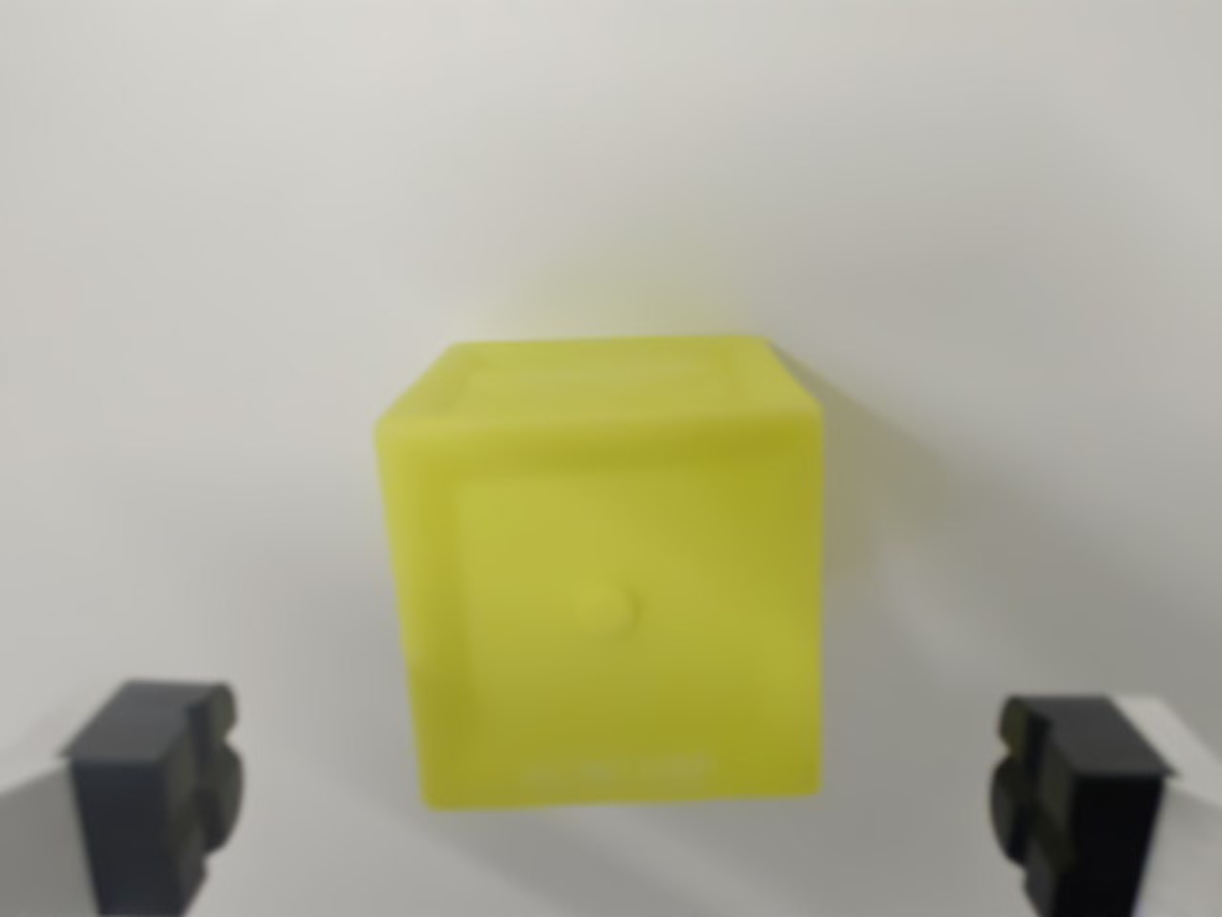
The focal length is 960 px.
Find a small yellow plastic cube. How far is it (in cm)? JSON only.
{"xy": [604, 505], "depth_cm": 12.0}
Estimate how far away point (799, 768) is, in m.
0.13
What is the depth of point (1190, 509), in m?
0.17
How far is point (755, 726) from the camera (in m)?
0.13
